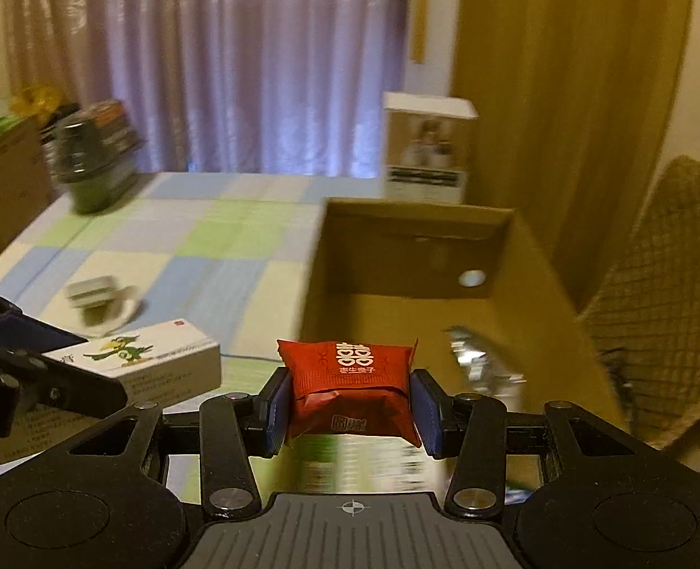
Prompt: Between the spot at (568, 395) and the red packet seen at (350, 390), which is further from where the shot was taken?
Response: The spot at (568, 395) is deeper.

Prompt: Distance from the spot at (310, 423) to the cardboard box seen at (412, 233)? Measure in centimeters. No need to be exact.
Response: Straight line: 35 cm.

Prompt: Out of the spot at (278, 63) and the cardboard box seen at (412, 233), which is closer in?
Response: The cardboard box seen at (412, 233) is nearer the lens.

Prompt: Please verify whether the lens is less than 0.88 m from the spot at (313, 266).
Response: yes

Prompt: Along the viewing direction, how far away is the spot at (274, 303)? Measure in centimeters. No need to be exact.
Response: Estimated at 50 cm.

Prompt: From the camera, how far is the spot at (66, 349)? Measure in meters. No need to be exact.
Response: It's about 0.16 m away.

